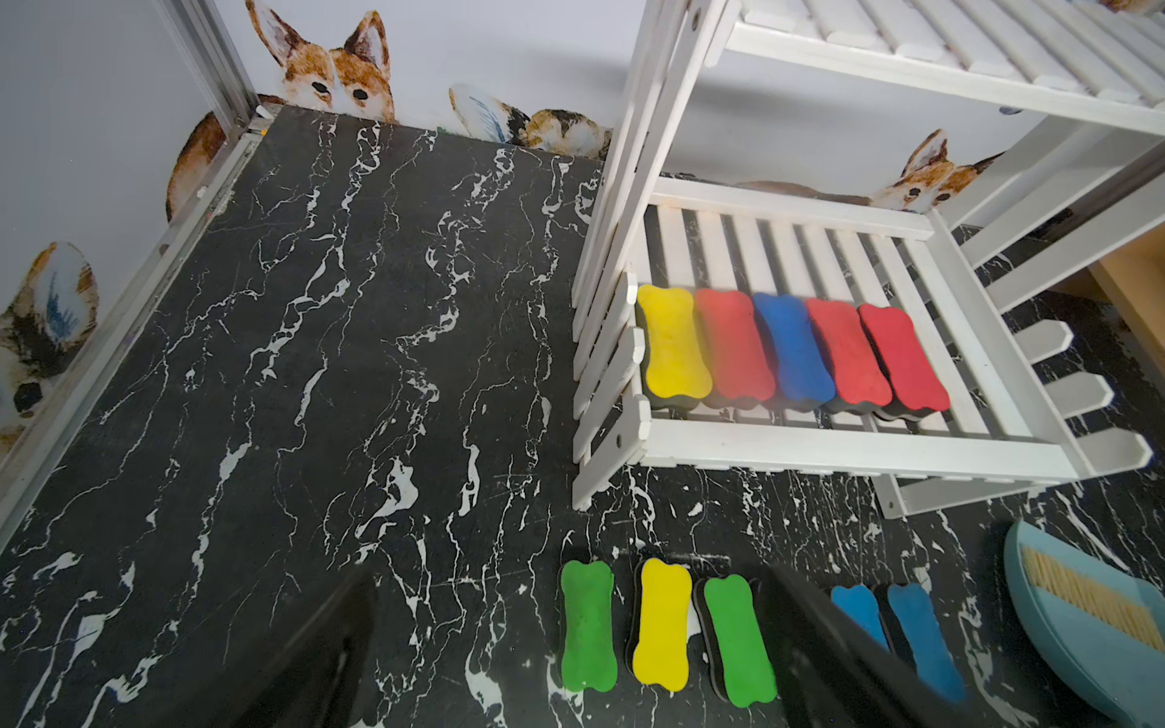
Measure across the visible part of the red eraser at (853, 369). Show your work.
Actual size ≈ 6.9 cm
Opposite edges: (839, 300), (862, 411)
Apparent size = √((862 - 839)² + (411 - 300)²) = 113 px
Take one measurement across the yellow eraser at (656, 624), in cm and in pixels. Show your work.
Actual size ≈ 3.4 cm
Opposite edges: (639, 624), (686, 626)
Apparent size = √((686 - 639)² + (626 - 624)²) = 47 px
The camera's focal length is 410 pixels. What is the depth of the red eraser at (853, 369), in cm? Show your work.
Depth = focal length × actual size / apparent size = 410 × 6.9 / 113 = 25.0 cm
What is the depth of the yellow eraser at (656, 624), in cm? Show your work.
Depth = focal length × actual size / apparent size = 410 × 3.4 / 47 = 29.7 cm
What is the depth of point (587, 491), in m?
0.280
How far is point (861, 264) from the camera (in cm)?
31.7
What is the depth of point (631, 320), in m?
0.232
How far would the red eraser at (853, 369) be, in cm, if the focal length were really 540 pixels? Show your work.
Depth = focal length × actual size / apparent size = 540 × 6.9 / 113 = 33.0 cm
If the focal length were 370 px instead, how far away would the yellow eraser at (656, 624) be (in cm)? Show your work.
Depth = focal length × actual size / apparent size = 370 × 3.4 / 47 = 26.8 cm
